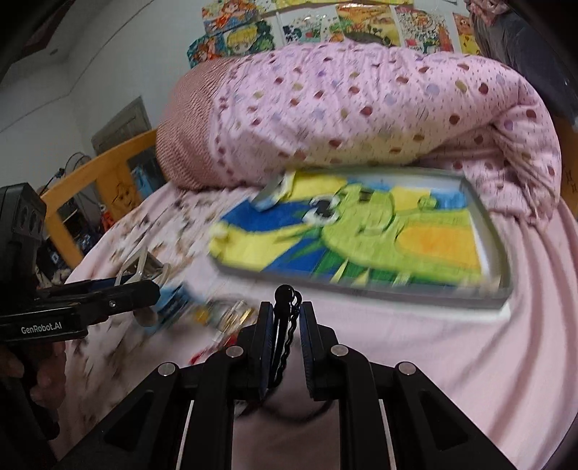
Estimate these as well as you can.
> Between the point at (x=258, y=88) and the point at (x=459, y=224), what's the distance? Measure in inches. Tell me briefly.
Between the point at (x=258, y=88) and the point at (x=459, y=224), the distance is 16.8 inches.
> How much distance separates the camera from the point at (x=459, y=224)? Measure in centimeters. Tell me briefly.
The point at (x=459, y=224) lies at roughly 23.9 centimeters from the camera.
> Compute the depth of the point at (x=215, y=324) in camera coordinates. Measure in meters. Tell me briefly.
Looking through the camera, the point at (x=215, y=324) is about 0.219 meters away.
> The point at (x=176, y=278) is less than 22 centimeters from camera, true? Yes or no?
No
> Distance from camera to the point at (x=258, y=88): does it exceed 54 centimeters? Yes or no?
No
